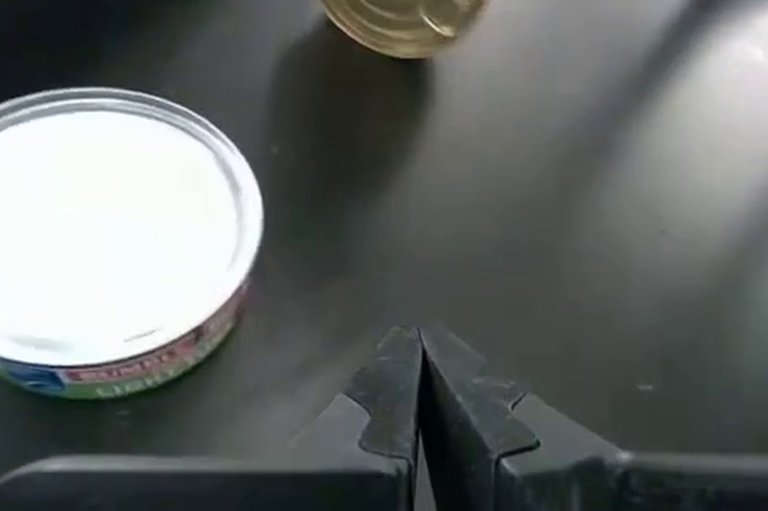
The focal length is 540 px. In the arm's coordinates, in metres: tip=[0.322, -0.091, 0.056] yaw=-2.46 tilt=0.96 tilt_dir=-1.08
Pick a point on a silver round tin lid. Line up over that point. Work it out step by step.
Silver round tin lid: pixel (77, 216)
Where the gripper would land: (352, 435)
Error right in the picture ≈ -0.080 m
Error up in the picture ≈ 0.038 m
Picture right, in the arm's axes = (cos(yaw), sin(yaw)) = (cos(-2.46), sin(-2.46)) = (-0.777, -0.630)
Picture up, in the arm's axes = (-sin(yaw), cos(yaw)) = (0.630, -0.777)
Move = error right · picture right + error up · picture up = -0.080 · (-0.777, -0.630) + 0.038 · (0.630, -0.777) = (0.086, 0.021) m
Goal = tip + move = (0.322, -0.091) + (0.086, 0.021) = (0.408, -0.070) m
Distance to move = √(0.086² + 0.021²) = 0.089 m
Lined up before the move (within 0.02 m)? 0.089 ≥ 0.02, so no
